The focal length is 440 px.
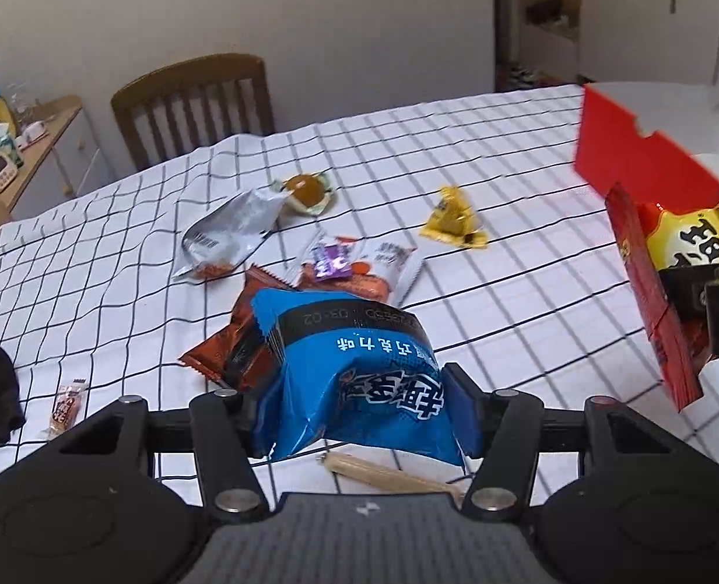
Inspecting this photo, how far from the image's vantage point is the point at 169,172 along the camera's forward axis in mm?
551

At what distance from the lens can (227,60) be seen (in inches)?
37.42

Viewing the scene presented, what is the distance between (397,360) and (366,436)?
3.1 centimetres

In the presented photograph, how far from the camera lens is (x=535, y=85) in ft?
7.975

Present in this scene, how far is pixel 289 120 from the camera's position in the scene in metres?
1.215

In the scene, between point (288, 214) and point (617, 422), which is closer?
point (617, 422)

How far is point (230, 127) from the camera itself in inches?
43.39

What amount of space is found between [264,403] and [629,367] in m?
0.267

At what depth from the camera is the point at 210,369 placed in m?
0.278

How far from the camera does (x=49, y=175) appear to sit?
70.9 centimetres

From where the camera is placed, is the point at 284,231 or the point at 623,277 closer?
the point at 623,277

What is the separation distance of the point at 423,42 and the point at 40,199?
112.2 centimetres

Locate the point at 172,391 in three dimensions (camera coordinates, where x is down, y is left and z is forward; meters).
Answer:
(0.075, 0.138, 0.298)

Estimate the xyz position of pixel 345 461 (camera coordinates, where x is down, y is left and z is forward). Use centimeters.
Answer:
(10.2, 0.9, 24.9)

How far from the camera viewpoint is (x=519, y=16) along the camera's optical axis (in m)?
2.501

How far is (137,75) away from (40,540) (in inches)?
49.16

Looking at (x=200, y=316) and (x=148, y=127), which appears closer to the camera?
(x=200, y=316)
